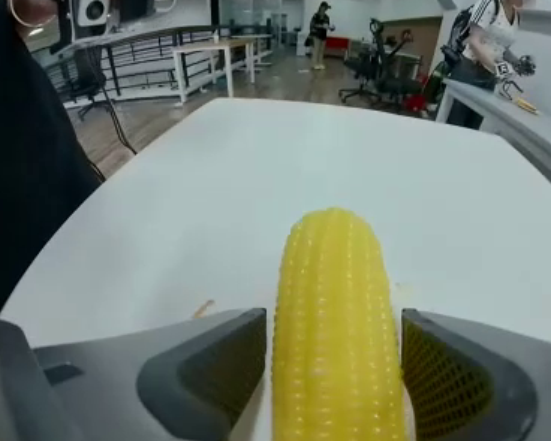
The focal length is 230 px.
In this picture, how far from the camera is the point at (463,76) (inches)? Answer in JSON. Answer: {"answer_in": 35.7}
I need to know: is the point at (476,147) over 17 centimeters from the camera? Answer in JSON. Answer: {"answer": true}
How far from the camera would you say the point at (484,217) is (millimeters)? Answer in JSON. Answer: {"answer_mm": 175}
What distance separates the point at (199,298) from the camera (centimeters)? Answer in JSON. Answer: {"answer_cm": 15.4}
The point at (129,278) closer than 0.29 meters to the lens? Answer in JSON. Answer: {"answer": true}
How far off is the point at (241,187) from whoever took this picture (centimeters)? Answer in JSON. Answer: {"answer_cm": 23.2}
